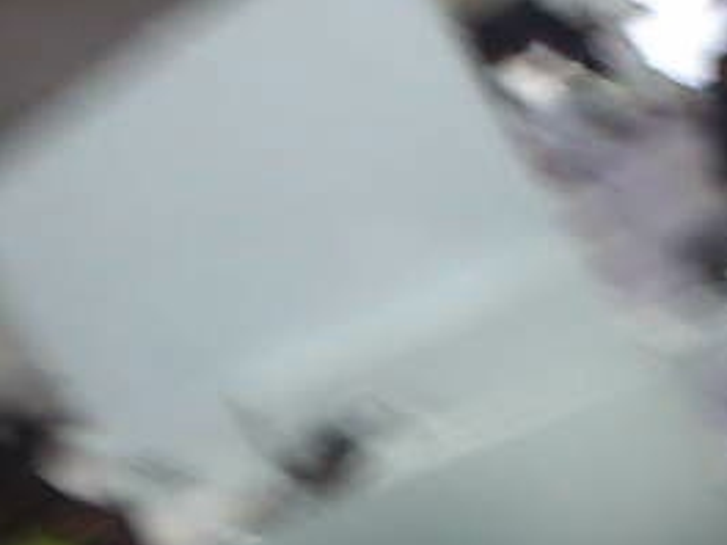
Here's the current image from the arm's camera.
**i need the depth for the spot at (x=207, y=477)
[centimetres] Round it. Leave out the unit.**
104

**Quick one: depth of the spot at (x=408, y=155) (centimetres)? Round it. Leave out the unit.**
81

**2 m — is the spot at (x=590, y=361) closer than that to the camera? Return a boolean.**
true

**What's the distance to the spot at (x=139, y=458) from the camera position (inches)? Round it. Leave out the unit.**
43

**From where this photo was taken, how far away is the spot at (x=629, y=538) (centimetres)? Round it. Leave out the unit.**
67

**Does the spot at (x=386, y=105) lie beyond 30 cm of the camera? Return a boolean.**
true

